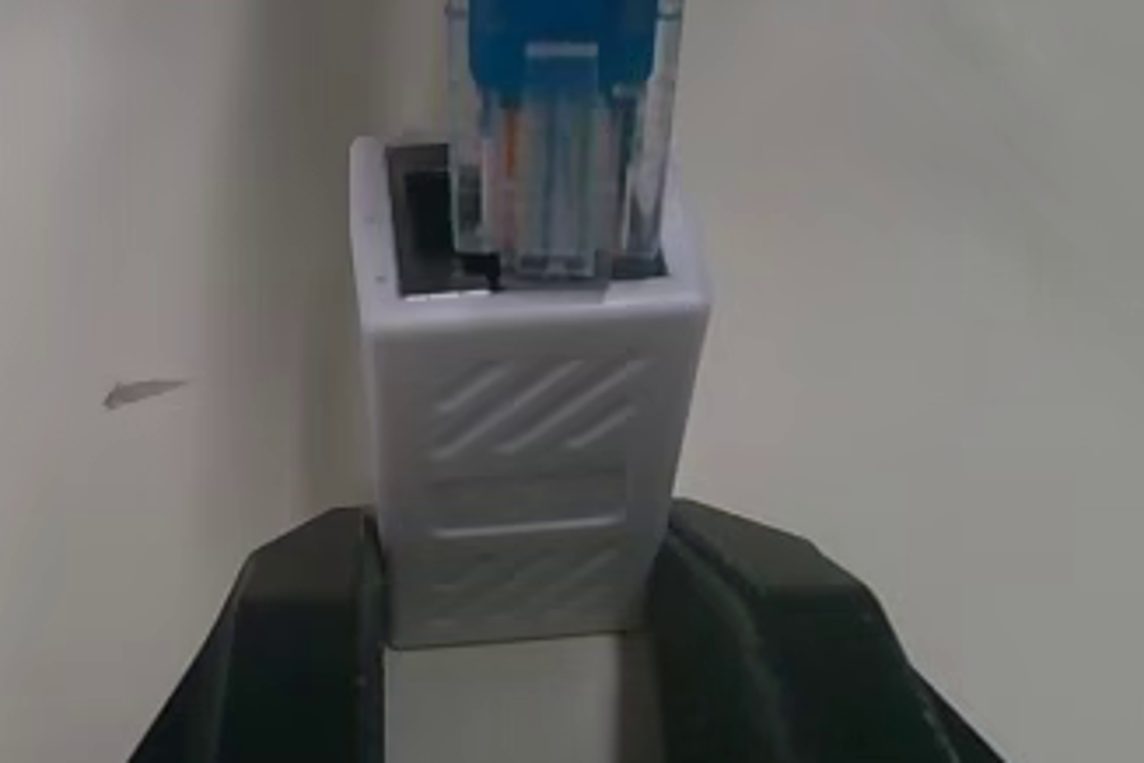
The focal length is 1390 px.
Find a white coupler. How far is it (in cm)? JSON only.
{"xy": [526, 418], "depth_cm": 8.4}
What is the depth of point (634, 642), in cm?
10.2
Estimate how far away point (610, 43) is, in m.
0.074
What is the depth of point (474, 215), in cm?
7.9
